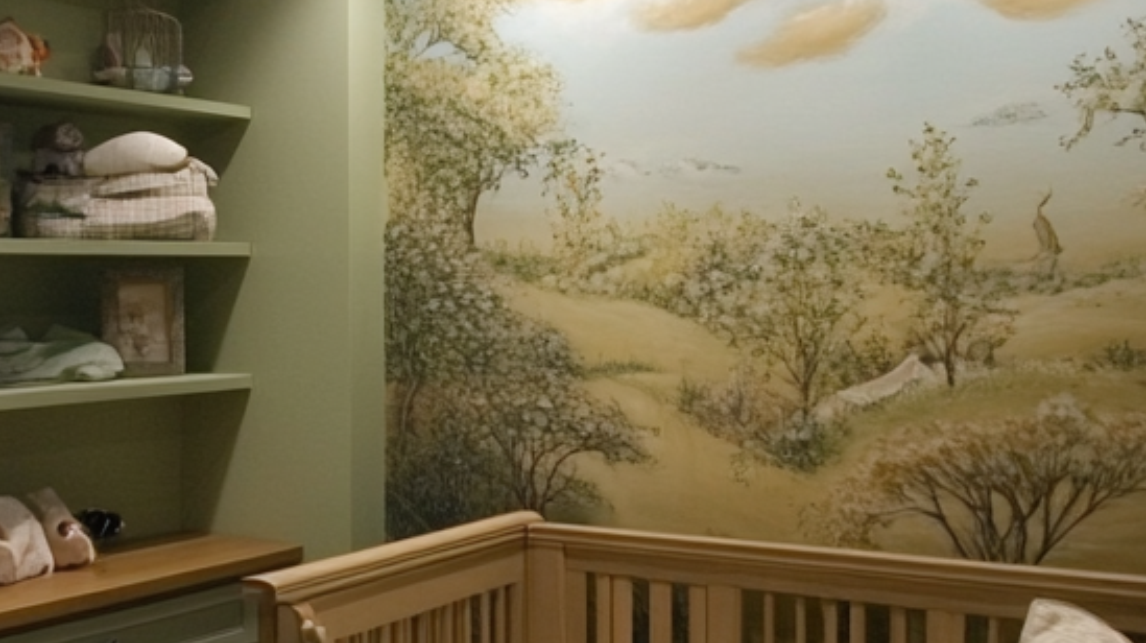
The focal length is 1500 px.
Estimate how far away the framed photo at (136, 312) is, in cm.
336.5
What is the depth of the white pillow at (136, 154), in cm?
314.9
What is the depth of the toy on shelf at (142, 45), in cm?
337.3
